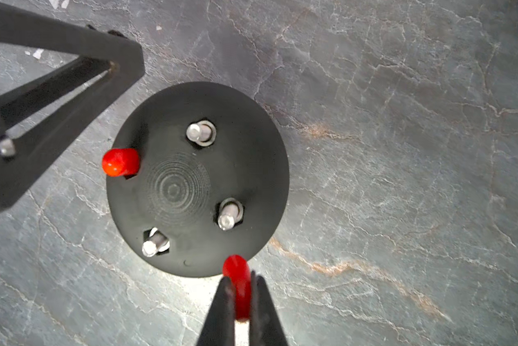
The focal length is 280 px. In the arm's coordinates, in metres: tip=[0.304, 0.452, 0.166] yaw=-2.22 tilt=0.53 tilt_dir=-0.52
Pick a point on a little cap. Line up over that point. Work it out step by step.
Little cap: at (238, 288)
Where the gripper would land: (239, 295)
Gap right in the image: about 0.001 m
Gap up in the image: about 0.004 m
Image right, in the arm's axes = (cos(yaw), sin(yaw)) = (cos(-2.22), sin(-2.22)) = (-0.605, -0.797)
Image up, in the arm's axes = (-sin(yaw), cos(yaw)) = (0.797, -0.605)
Move = gap right * image right + gap up * image up = 0.001 * (-0.605, -0.797) + 0.004 * (0.797, -0.605) = (0.003, -0.003) m
New position = tip + move = (0.304, 0.452) + (0.003, -0.003) = (0.307, 0.449) m
Distance to move = sqrt(0.003^2 + (-0.003)^2) = 0.004 m
Lined up before the move (within 0.02 m)? 0.004 < 0.02, so yes
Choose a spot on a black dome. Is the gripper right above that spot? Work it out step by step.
Black dome: at (183, 192)
Where the gripper would land: (239, 295)
Gap right in the image: about -0.030 m
Gap up in the image: about 0.028 m
Image right, in the arm's axes = (cos(yaw), sin(yaw)) = (cos(-2.22), sin(-2.22)) = (-0.605, -0.797)
Image up, in the arm's axes = (-sin(yaw), cos(yaw)) = (0.797, -0.605)
Move = gap right * image right + gap up * image up = -0.030 * (-0.605, -0.797) + 0.028 * (0.797, -0.605) = (0.040, 0.007) m
New position = tip + move = (0.304, 0.452) + (0.040, 0.007) = (0.344, 0.459) m
Distance to move = sqrt(0.040^2 + 0.007^2) = 0.041 m
Lined up (within 0.02 m)? 0.041 >= 0.02, so no
